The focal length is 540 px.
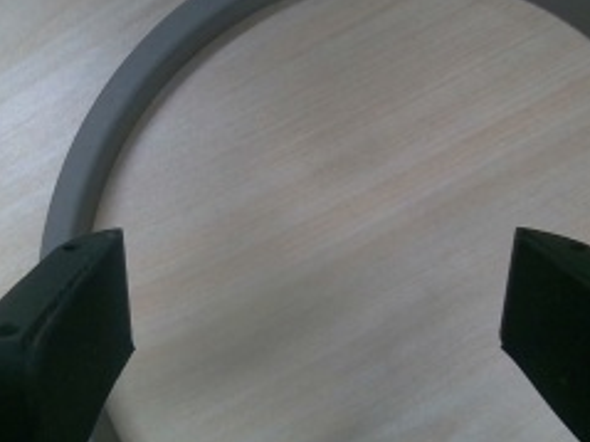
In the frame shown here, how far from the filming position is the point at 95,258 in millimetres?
85

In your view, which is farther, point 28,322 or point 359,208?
point 359,208

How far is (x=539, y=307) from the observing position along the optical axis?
0.302 ft

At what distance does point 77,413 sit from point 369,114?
0.381 ft

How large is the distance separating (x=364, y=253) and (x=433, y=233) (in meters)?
0.022

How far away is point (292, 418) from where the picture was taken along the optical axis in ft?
0.530

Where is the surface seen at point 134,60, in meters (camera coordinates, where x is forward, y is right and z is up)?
(0.137, -0.042, 0.042)

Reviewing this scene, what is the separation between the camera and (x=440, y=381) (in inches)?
6.59

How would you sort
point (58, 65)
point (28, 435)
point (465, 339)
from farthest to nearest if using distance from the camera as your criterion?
point (465, 339) → point (58, 65) → point (28, 435)

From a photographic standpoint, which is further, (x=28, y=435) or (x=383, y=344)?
(x=383, y=344)

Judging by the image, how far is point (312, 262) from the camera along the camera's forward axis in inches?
6.30

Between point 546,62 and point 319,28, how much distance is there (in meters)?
0.071

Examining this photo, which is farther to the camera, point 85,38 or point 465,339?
point 465,339

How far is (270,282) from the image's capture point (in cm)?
15.8

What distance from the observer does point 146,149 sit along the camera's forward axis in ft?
0.496

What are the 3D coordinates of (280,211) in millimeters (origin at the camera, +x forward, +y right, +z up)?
(158, -5, 3)

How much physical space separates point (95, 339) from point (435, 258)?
4.38 inches

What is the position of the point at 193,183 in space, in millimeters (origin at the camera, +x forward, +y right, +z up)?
(154, -29, 11)

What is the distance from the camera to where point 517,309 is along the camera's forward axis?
99mm

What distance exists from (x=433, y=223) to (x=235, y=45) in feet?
0.258

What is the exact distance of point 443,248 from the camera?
0.543ft

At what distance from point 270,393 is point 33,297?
0.101 meters

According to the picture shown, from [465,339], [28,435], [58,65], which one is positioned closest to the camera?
[28,435]
